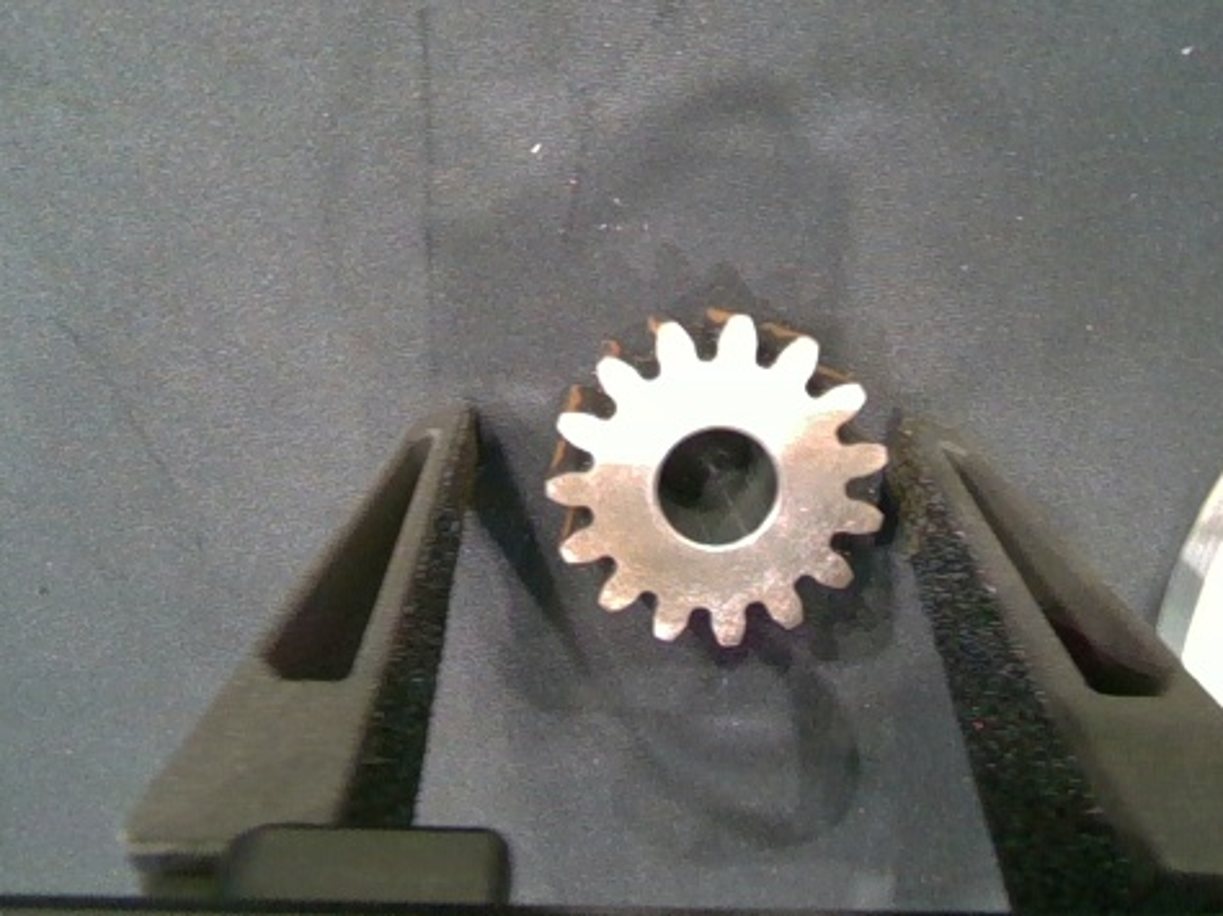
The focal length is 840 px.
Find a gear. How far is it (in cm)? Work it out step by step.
Position in the image: (710, 486)
Edges: (705, 611), (730, 315)
Span in the image = sqrt((730 - 705)^2 + (611 - 315)^2) = 297 px
True span: about 4.1 cm
Depth = focal length * true span / span in the image = 840 * 4.1 / 297 = 11.6 cm
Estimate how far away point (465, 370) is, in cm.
12.5
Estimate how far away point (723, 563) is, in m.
0.12
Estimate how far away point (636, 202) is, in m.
0.12
